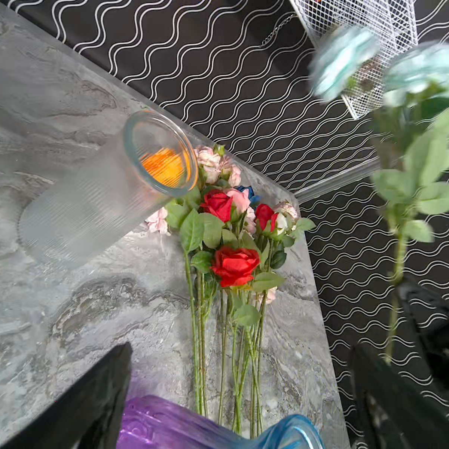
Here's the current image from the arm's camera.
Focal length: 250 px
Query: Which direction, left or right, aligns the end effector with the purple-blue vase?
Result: left
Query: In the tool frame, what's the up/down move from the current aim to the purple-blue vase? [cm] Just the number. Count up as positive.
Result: -18.9
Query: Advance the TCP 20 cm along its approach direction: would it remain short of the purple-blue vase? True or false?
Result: False
